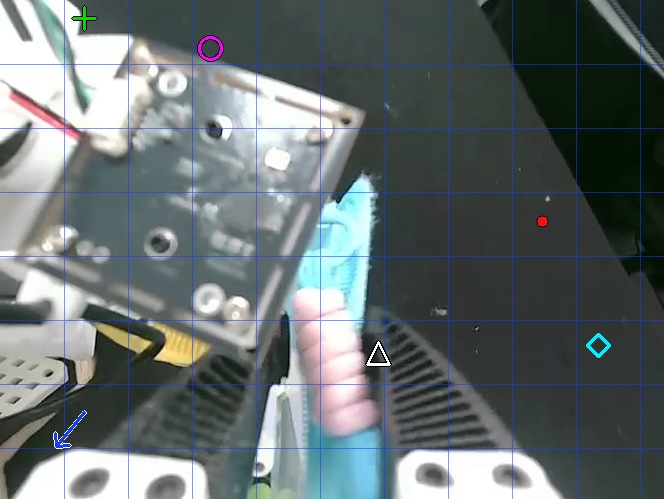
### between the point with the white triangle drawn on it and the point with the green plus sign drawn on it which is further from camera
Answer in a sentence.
Given the point with the white triangle drawn on it and the point with the green plus sign drawn on it, the farther one from the lens is the point with the green plus sign drawn on it.

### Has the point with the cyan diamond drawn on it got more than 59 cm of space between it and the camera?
No.

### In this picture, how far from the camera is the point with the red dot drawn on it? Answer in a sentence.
Seen from the camera, the point with the red dot drawn on it lies at a depth of 46 cm.

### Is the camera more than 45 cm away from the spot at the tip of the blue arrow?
No.

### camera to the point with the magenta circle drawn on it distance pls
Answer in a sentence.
Looking through the camera, the point with the magenta circle drawn on it is about 41 cm away.

